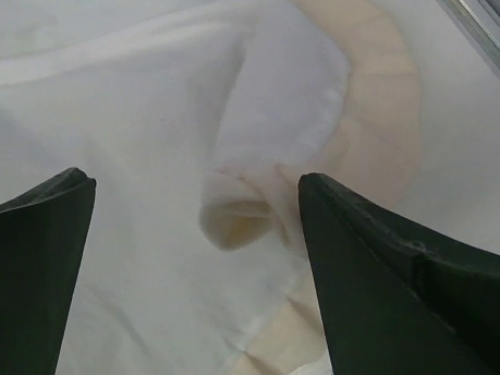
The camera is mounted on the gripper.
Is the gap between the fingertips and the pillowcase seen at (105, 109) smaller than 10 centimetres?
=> no
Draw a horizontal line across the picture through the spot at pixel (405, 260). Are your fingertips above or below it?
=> above
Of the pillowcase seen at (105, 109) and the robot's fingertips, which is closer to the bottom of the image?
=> the robot's fingertips
